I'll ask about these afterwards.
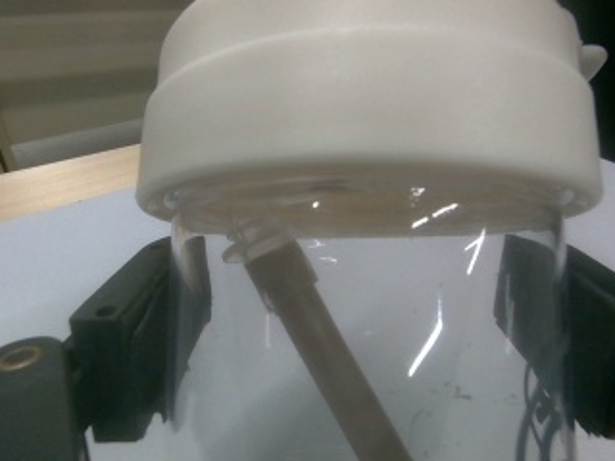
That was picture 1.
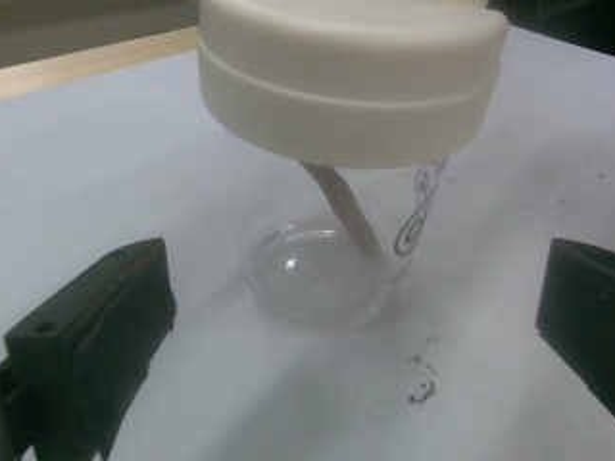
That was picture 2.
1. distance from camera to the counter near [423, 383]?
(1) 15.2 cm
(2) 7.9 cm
1
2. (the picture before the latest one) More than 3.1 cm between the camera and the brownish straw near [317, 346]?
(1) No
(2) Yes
2
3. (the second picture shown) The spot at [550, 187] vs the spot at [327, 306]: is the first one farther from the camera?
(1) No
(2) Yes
2
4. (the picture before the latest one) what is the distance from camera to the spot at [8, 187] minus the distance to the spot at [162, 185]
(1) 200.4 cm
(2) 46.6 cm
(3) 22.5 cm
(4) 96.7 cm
3
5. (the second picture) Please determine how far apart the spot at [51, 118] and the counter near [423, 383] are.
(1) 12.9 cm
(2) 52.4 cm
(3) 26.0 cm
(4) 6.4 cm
3
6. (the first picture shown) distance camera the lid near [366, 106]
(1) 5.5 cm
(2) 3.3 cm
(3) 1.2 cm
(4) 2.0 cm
1
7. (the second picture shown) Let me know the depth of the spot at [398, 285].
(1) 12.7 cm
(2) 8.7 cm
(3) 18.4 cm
3
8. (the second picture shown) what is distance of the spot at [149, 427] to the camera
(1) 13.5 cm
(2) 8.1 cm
1
